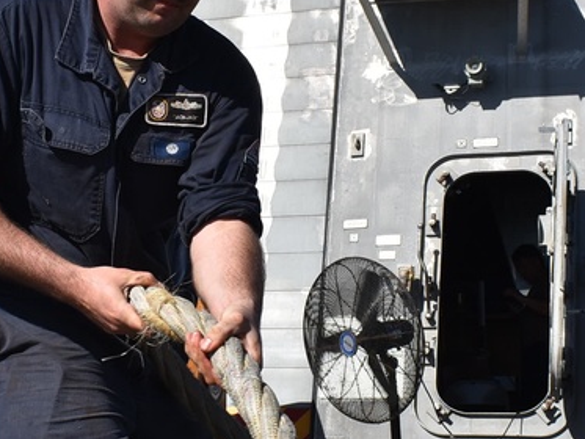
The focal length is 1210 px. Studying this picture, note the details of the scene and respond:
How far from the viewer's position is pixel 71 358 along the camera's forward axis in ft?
6.82

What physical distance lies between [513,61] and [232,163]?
5725 millimetres

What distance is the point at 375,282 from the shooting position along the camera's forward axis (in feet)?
21.1

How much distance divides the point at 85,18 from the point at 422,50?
5875 mm

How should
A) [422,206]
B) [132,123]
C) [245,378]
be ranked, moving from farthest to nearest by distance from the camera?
[422,206] > [132,123] > [245,378]

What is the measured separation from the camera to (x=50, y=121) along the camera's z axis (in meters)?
2.21

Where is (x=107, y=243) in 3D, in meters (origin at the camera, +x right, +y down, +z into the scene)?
(-0.35, 0.05, 2.28)

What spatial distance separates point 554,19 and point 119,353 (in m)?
6.19

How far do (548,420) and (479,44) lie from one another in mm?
2427

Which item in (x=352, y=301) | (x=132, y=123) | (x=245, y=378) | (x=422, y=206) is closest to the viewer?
(x=245, y=378)

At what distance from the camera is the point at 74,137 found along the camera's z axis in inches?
87.1

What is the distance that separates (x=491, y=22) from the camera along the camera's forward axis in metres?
7.92

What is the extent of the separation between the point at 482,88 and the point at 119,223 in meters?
5.77

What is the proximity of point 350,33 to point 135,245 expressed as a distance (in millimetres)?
6078

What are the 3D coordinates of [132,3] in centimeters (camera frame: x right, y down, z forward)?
(-30, -40, 223)

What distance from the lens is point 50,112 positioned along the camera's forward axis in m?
2.21

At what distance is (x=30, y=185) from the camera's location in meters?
2.21

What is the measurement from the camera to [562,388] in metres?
6.91

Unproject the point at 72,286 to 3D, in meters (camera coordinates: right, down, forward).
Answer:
(-0.37, 0.11, 1.99)

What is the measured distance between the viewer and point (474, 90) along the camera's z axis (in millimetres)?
7812

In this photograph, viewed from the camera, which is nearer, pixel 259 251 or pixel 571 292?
pixel 259 251

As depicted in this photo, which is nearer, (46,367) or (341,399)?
(46,367)

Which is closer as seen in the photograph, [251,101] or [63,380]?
[63,380]
